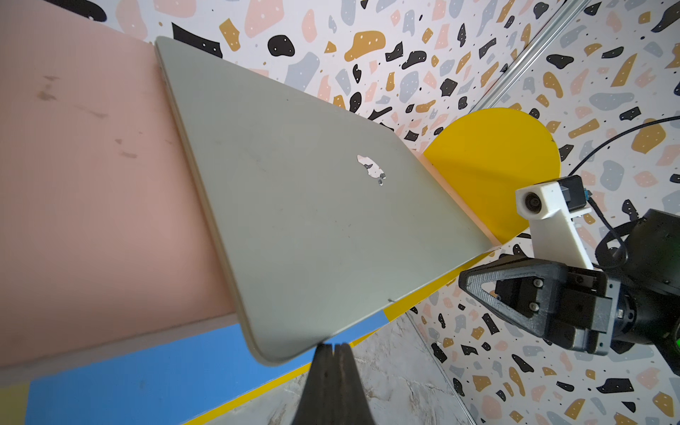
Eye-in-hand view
Depth-wise, of pixel column 465, row 238 and pixel column 220, row 266, the nearer is pixel column 220, row 266.
Of pixel column 502, row 102 and pixel column 204, row 126, the one sitting further away is pixel column 502, row 102.
Measured from the camera, pixel column 503, row 373 is 64.0 cm away.
Pixel column 262, row 156 sits 13.5 cm from the camera.
Taking depth into account, pixel column 503, row 373 and pixel column 465, row 238 are 62.6 cm apart.
